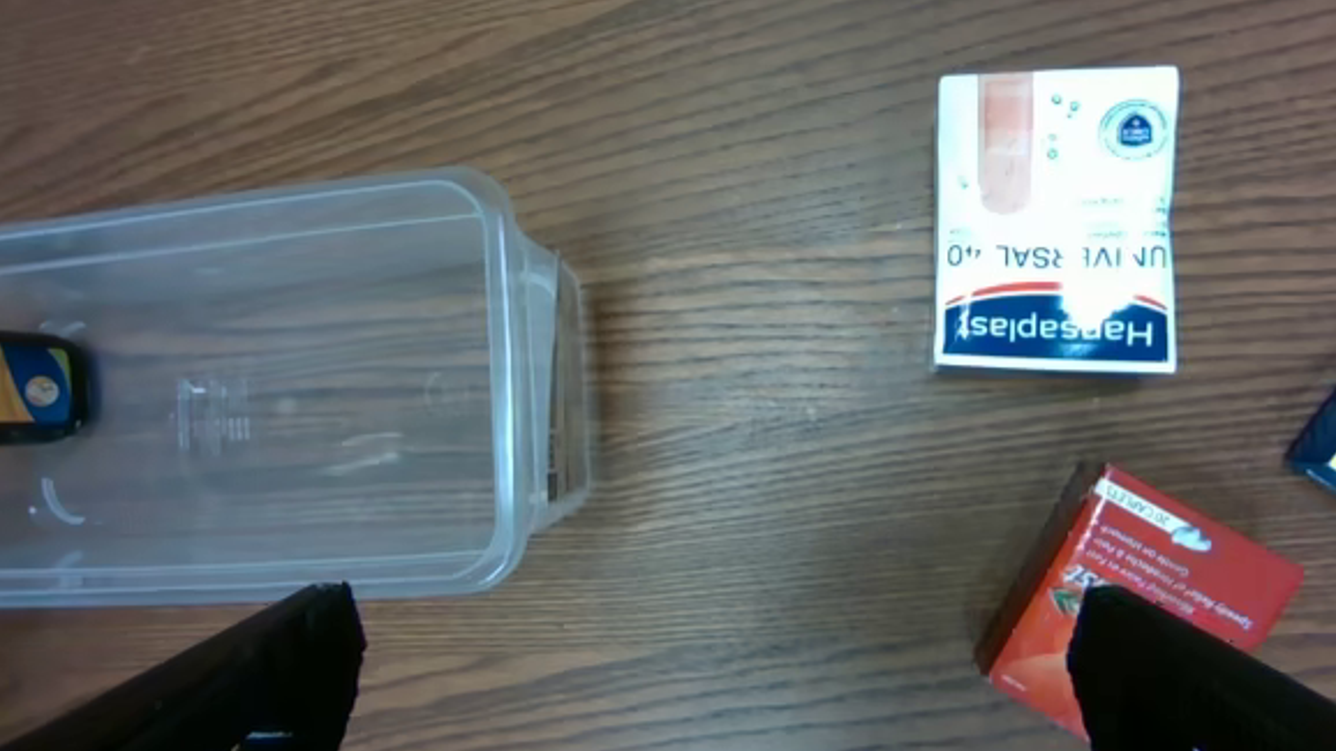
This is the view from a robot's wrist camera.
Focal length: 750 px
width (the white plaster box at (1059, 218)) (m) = 0.076
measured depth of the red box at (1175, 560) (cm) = 24.8
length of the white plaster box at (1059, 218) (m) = 0.107
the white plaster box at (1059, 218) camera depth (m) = 0.260
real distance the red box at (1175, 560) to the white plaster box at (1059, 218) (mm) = 121
